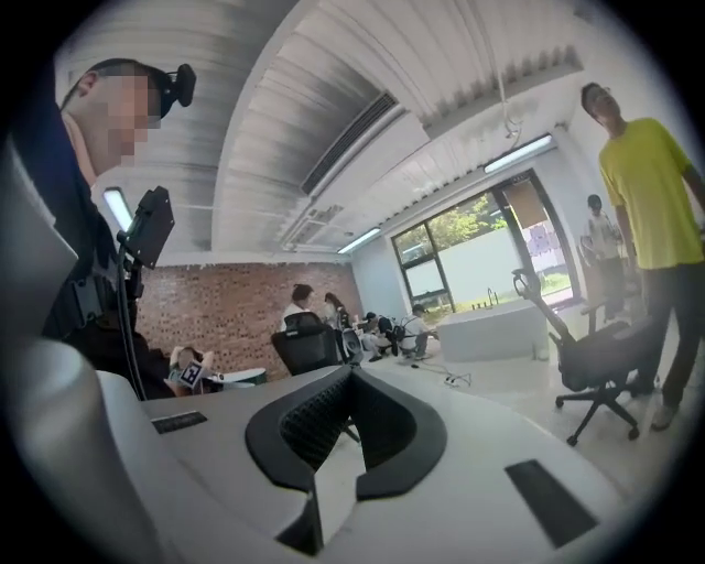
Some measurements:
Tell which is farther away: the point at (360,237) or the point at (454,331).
the point at (360,237)

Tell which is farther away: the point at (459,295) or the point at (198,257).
the point at (459,295)

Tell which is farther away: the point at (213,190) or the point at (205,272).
the point at (205,272)

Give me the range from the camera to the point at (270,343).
4.40 m

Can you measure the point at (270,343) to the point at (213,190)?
4.08 m

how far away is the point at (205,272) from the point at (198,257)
0.49 m

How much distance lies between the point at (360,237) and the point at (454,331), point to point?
3.65 m

